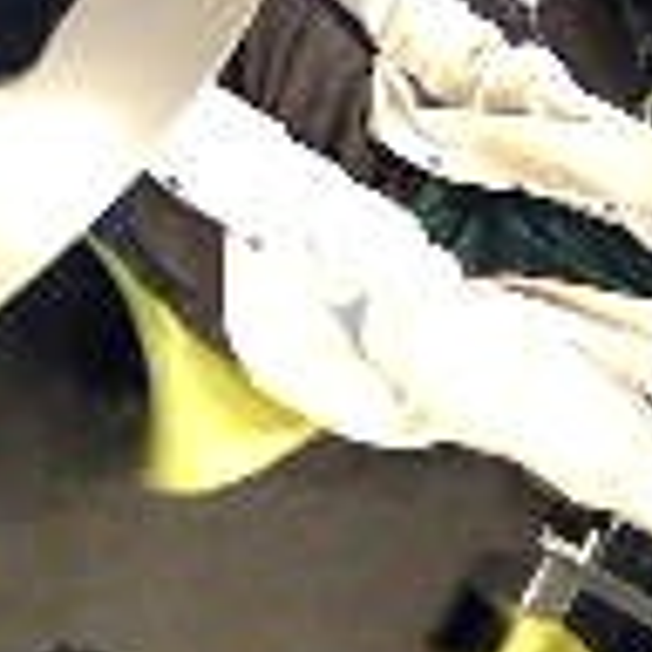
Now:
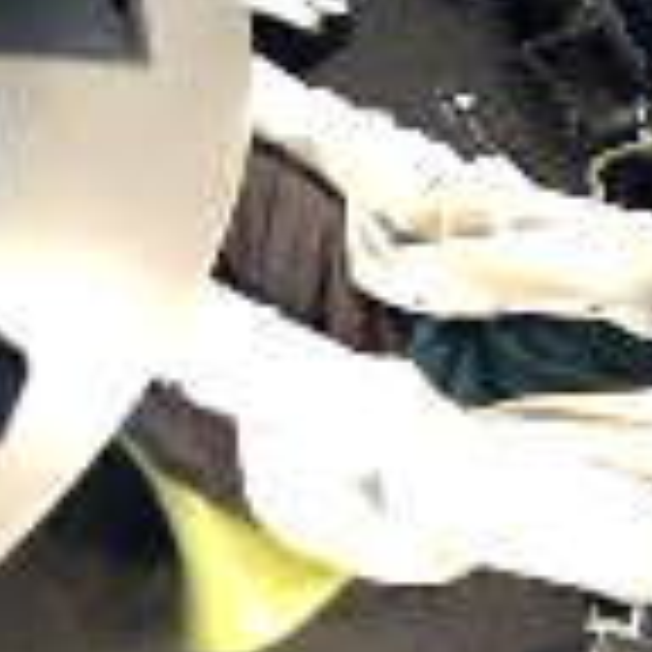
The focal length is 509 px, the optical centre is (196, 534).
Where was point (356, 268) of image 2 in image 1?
[376, 120]
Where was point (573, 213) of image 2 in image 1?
[612, 120]
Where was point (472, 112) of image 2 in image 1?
[535, 10]
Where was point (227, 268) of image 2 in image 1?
[242, 83]
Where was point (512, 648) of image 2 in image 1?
[462, 545]
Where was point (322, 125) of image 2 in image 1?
out of view
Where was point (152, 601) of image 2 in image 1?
[119, 432]
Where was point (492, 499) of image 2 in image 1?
[464, 361]
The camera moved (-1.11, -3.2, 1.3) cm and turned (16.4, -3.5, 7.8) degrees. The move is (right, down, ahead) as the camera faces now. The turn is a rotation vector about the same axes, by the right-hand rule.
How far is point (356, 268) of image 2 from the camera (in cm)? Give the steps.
Match in image 1: (376, 120)
Lens distortion: too large to triangulate
Estimated depth ≈ 55.1 cm
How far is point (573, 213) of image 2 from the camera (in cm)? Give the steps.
Match in image 1: (612, 120)
Lens distortion: too large to triangulate
Estimated depth ≈ 42.9 cm
